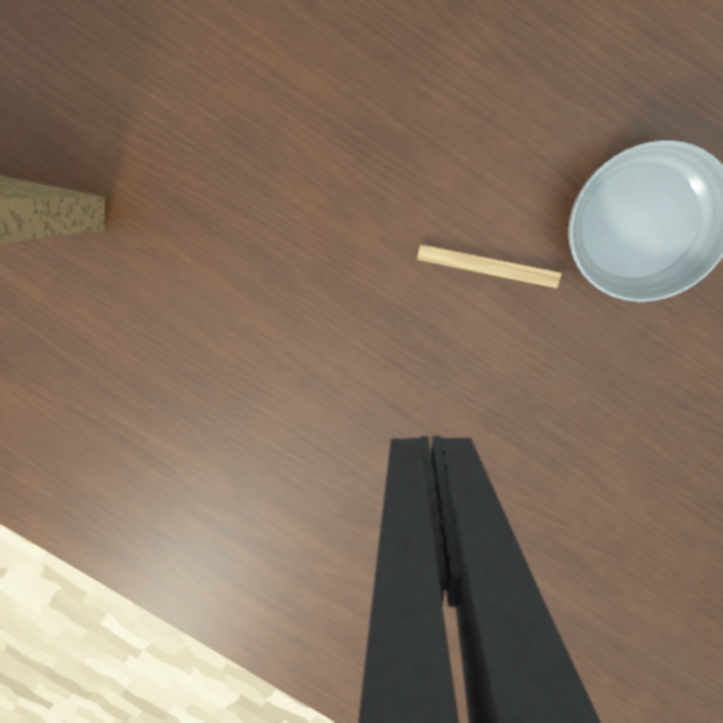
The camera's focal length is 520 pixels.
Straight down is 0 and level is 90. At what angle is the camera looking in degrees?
20 degrees

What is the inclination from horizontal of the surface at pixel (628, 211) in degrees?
0 degrees

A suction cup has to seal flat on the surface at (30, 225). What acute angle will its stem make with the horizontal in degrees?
0 degrees

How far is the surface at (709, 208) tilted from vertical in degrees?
45 degrees

